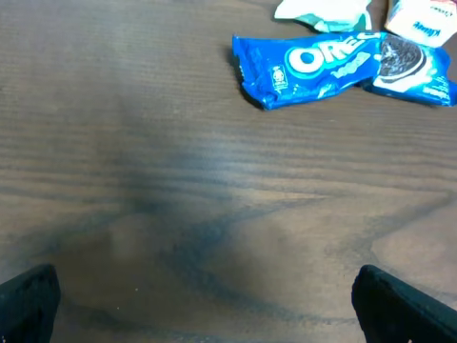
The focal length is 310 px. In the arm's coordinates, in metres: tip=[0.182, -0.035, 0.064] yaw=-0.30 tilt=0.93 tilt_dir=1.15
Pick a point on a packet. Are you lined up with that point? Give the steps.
Packet: pixel (333, 15)
Where the gripper would land if lowered vertically: (176, 300)
Error right in the picture ~ 0.116 m
Error up in the picture ~ 0.218 m
Picture right, in the arm's axes = (cos(yaw), sin(yaw)) = (cos(-0.30), sin(-0.30)) = (0.955, -0.296)
Picture up, in the arm's axes = (-sin(yaw), cos(yaw)) = (0.296, 0.955)
Move = error right * picture right + error up * picture up = 0.116 * (0.955, -0.296) + 0.218 * (0.296, 0.955) = (0.175, 0.174) m
New position = tip + move = (0.182, -0.035) + (0.175, 0.174) = (0.357, 0.139) m
Distance to move = sqrt(0.175**2 + 0.174**2) = 0.247 m
Lined up (within 0.02 m)? 0.247 >= 0.02, so no
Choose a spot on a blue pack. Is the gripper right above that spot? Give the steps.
Blue pack: pixel (298, 70)
Where the gripper would land if lowered vertically: (176, 300)
Error right in the picture ~ 0.075 m
Error up in the picture ~ 0.149 m
Picture right, in the arm's axes = (cos(yaw), sin(yaw)) = (cos(-0.30), sin(-0.30)) = (0.955, -0.296)
Picture up, in the arm's axes = (-sin(yaw), cos(yaw)) = (0.296, 0.955)
Move = error right * picture right + error up * picture up = 0.075 * (0.955, -0.296) + 0.149 * (0.296, 0.955) = (0.116, 0.120) m
New position = tip + move = (0.182, -0.035) + (0.116, 0.120) = (0.298, 0.085) m
Distance to move = sqrt(0.116**2 + 0.120**2) = 0.167 m
Lined up (within 0.02 m)? 0.167 >= 0.02, so no
